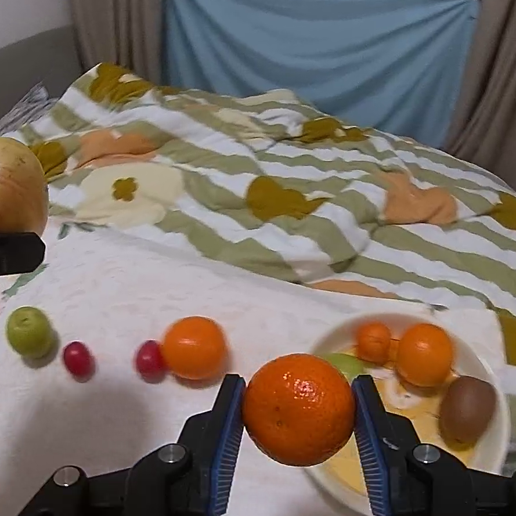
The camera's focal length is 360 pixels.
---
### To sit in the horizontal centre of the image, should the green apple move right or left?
right

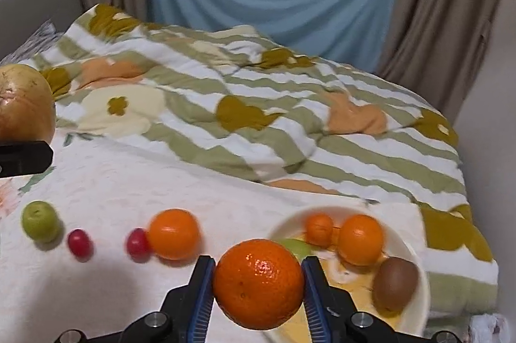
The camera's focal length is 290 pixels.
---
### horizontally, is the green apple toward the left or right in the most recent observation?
left

